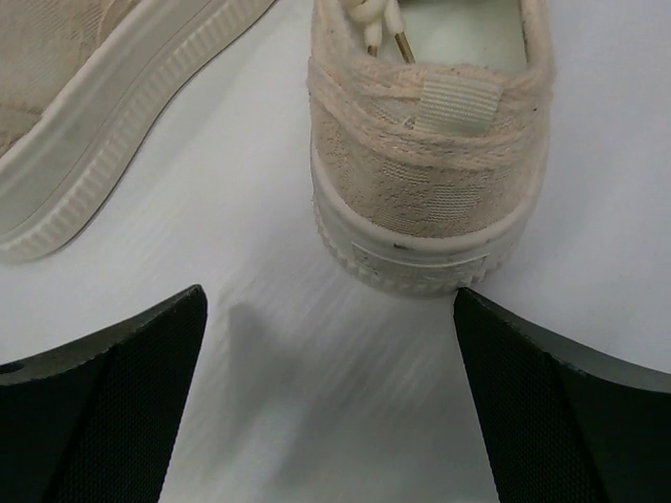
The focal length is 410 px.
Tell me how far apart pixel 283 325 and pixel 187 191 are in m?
0.077

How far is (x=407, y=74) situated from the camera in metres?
0.095

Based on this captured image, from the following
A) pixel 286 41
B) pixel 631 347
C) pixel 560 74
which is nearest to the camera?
pixel 631 347

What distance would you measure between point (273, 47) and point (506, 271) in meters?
0.151

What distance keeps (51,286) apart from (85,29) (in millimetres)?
109

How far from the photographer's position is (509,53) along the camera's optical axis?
6.97 inches

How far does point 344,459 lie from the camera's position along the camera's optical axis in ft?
0.477

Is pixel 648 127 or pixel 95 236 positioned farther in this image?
pixel 95 236

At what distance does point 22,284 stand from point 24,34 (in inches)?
4.26

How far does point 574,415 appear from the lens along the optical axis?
0.076 meters

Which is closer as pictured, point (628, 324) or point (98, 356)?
point (98, 356)

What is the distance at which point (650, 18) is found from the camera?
0.172 metres

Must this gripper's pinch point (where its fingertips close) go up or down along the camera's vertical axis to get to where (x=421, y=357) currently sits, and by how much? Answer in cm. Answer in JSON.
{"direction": "down", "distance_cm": 2.1}

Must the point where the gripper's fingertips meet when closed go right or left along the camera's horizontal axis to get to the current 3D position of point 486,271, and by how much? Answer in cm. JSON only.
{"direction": "right", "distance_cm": 5.9}

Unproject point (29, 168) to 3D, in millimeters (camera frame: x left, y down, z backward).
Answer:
(113, -30, -149)

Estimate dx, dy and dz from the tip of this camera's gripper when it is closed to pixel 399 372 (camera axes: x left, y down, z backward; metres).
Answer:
(-0.026, 0.027, -0.001)

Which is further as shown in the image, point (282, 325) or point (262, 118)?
point (262, 118)

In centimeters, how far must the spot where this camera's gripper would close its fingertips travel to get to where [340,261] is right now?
1.9

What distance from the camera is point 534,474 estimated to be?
92mm

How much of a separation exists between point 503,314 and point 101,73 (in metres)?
0.160

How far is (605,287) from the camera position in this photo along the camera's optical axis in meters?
0.147

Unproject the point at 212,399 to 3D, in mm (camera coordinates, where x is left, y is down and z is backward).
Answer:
(48, 58, -158)

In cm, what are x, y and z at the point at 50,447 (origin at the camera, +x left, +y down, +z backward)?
(4.9, 3.4, -7.0)

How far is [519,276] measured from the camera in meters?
0.153

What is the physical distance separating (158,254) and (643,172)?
0.199m

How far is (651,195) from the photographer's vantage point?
0.502 feet

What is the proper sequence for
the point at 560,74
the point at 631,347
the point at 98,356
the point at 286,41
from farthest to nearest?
the point at 286,41, the point at 560,74, the point at 631,347, the point at 98,356
